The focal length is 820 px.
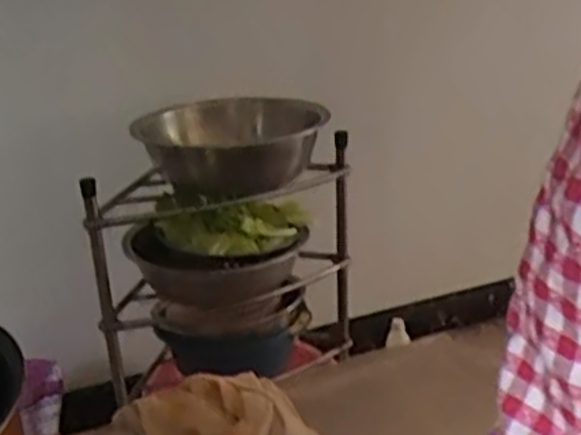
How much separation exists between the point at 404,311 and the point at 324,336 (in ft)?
1.413

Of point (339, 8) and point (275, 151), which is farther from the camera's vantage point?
point (339, 8)

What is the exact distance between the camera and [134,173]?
1.402m

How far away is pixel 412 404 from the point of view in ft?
6.505

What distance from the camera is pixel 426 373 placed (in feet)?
6.574

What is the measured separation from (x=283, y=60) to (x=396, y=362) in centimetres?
79.6

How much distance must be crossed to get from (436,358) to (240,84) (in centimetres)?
89.5

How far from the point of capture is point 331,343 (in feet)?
5.405

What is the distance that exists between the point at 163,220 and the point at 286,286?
0.823 feet

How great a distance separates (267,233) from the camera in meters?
1.454

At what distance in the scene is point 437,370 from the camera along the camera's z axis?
6.614ft

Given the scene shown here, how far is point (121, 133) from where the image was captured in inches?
52.53

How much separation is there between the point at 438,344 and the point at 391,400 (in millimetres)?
189

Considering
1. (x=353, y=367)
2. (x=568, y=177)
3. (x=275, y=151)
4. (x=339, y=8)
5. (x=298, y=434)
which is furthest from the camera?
(x=353, y=367)

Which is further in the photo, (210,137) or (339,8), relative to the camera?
(339,8)

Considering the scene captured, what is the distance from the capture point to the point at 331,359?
1.665 meters

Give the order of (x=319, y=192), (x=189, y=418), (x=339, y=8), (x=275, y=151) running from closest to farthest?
(x=189, y=418)
(x=275, y=151)
(x=319, y=192)
(x=339, y=8)

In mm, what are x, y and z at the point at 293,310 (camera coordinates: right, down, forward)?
(5, 172, 1511)

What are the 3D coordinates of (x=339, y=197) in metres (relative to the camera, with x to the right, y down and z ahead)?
(0.091, -0.037, 1.533)

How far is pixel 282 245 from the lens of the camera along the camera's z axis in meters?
1.447

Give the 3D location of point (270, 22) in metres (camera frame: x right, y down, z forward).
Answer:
(-0.038, -0.360, 1.508)

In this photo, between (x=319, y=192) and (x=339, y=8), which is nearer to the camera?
(x=319, y=192)

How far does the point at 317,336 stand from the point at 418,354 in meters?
0.464
